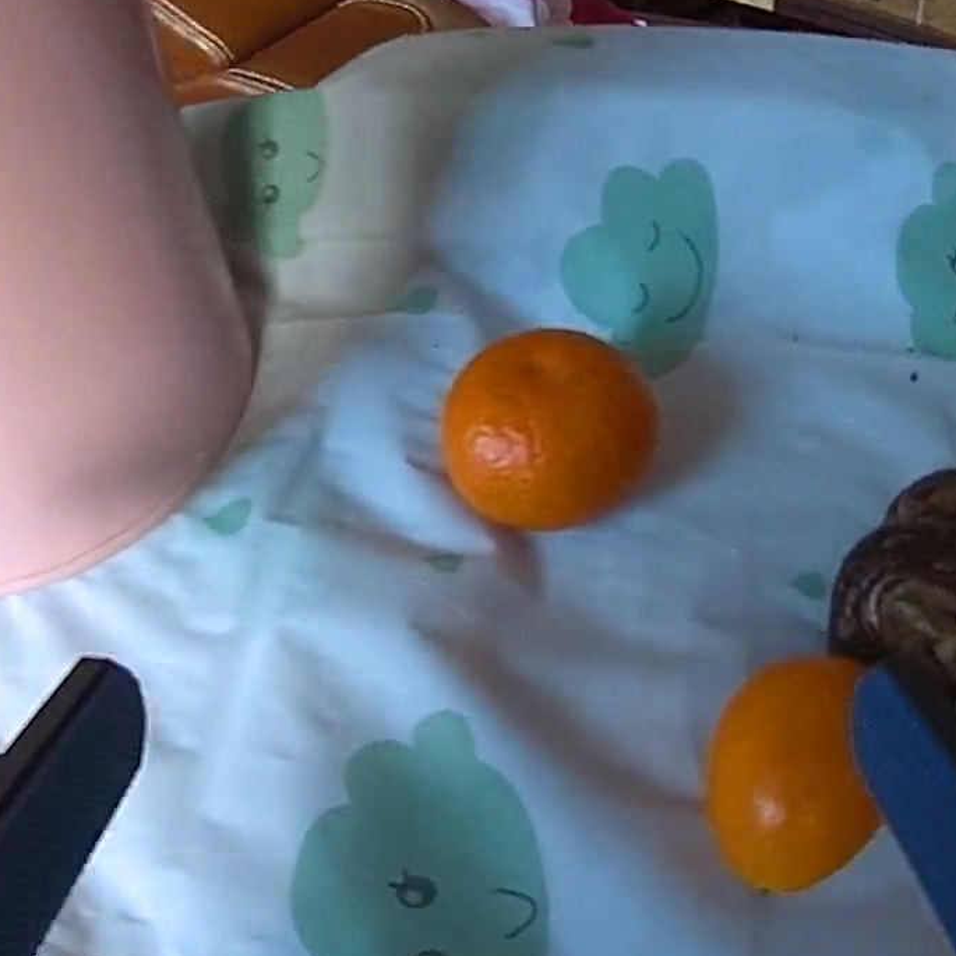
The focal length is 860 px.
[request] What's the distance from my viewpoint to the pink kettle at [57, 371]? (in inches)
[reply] 7 in
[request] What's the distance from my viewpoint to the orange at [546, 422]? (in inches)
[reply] 7 in
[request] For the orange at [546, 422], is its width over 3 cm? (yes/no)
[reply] yes
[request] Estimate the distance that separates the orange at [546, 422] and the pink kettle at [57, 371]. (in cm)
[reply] 10 cm
